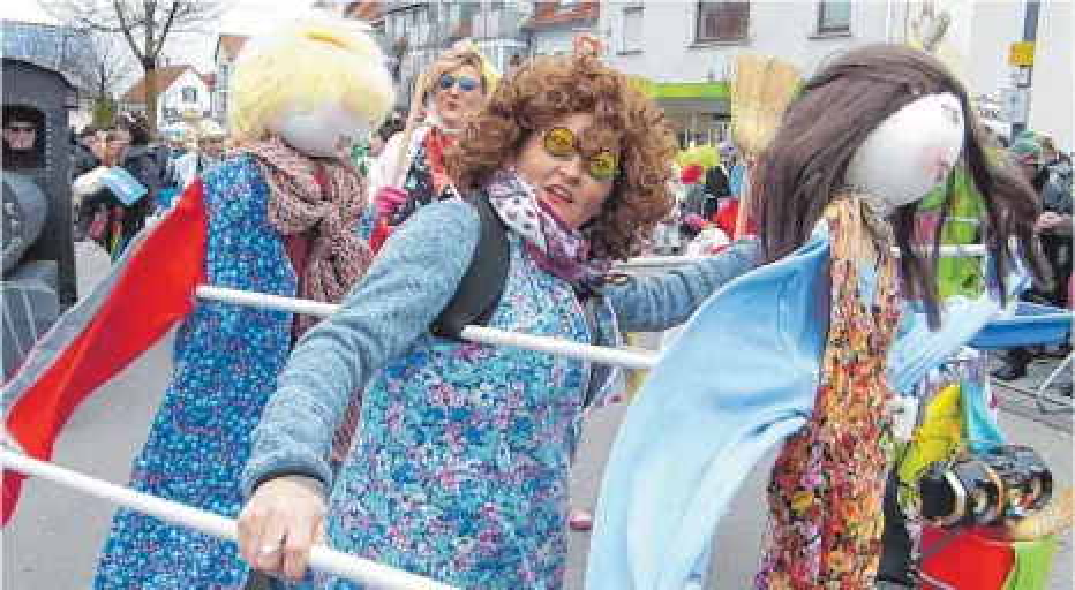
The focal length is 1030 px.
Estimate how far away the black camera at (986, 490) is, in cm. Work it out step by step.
Edge pixels: (919, 502), (1052, 474)
Actual size ≈ 35.8 cm
Size in pixels = √((1052 - 919)² + (502 - 474)²) = 136 px
Distance = focal length · actual size / size in pixels = 1030 · 35.8 / 136 = 271.1 cm
